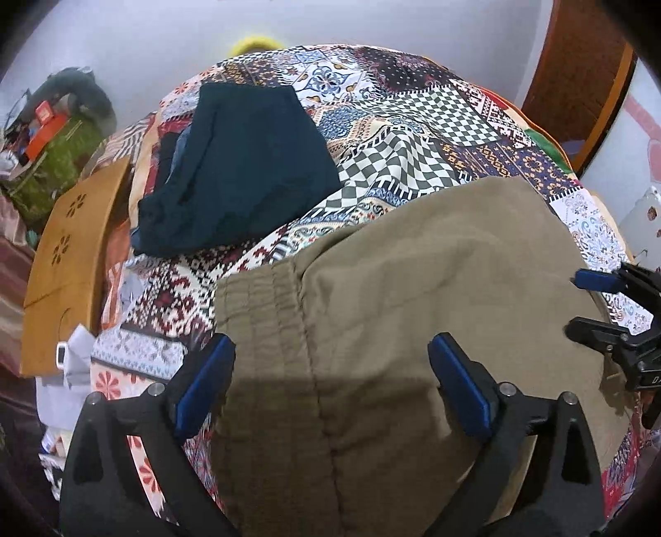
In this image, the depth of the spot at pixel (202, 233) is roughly 24.8 cm.
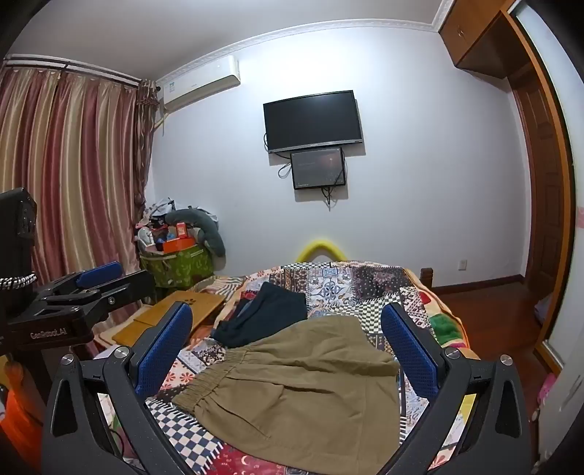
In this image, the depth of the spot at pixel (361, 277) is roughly 91.8 cm.
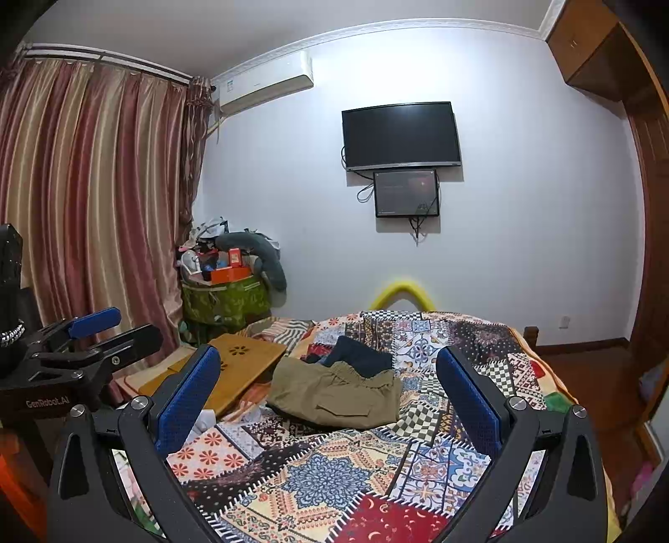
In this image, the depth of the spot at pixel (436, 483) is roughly 27.0 cm.
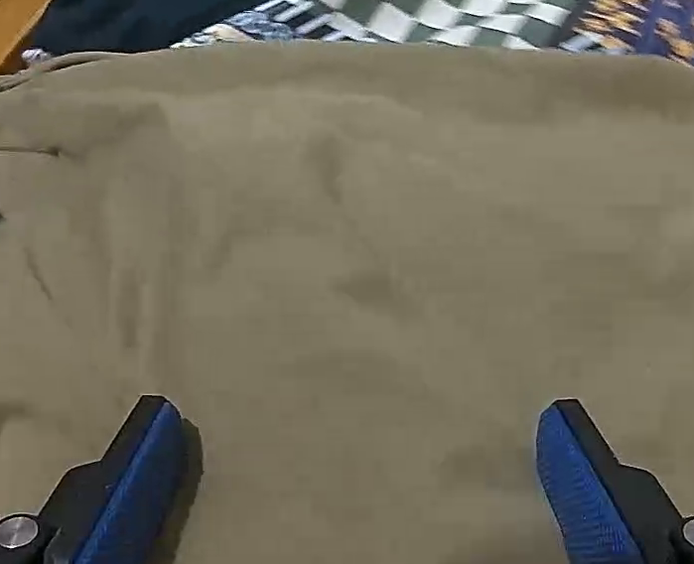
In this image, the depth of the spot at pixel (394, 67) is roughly 20.2 cm.
